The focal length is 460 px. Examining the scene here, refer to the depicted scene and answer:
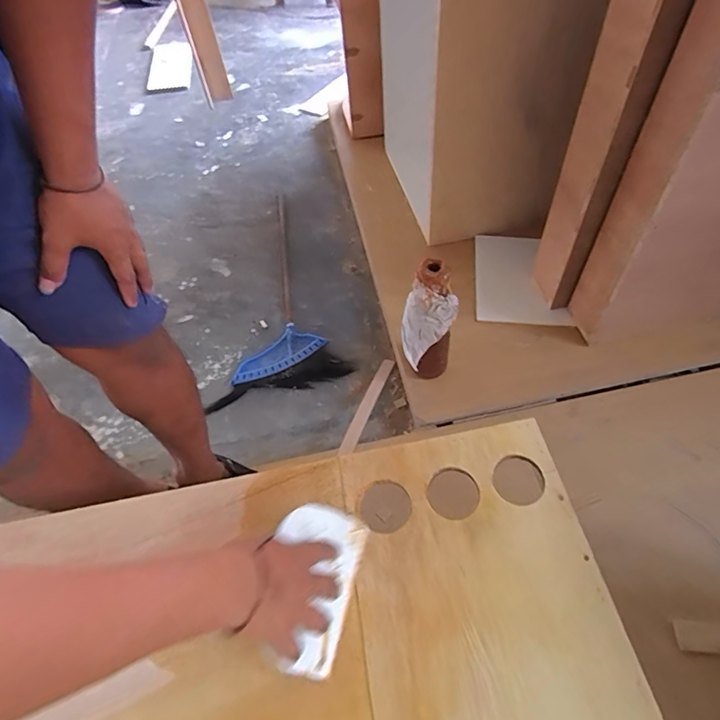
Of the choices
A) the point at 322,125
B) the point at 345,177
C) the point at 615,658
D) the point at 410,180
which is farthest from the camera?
the point at 322,125

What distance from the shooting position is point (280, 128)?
6.021 ft

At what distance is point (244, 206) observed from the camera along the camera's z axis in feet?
5.12

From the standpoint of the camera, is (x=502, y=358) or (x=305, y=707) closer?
(x=305, y=707)

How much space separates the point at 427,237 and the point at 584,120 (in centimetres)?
53.1

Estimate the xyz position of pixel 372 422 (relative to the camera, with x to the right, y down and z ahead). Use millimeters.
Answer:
(31, 139, 1053)

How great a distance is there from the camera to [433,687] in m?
0.46

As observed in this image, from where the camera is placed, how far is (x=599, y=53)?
77.4 cm

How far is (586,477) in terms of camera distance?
0.88m

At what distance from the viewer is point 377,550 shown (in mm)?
539

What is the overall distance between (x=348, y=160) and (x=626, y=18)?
105.8 centimetres

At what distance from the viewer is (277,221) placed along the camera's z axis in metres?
1.51

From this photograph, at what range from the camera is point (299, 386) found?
3.714 feet

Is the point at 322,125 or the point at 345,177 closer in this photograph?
the point at 345,177

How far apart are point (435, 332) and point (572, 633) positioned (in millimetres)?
547

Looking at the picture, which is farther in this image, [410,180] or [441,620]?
[410,180]

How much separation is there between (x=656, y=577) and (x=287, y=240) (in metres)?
1.25

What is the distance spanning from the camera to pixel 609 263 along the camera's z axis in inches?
34.87

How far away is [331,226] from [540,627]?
1.26 metres

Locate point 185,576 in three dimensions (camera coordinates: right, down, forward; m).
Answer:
(-0.123, 0.154, 0.350)

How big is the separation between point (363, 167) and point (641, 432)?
1200mm

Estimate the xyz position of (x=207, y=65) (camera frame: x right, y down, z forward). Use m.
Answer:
(-0.494, -0.966, 1.514)

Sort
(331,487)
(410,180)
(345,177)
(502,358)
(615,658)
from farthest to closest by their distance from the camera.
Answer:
(345,177)
(410,180)
(502,358)
(331,487)
(615,658)
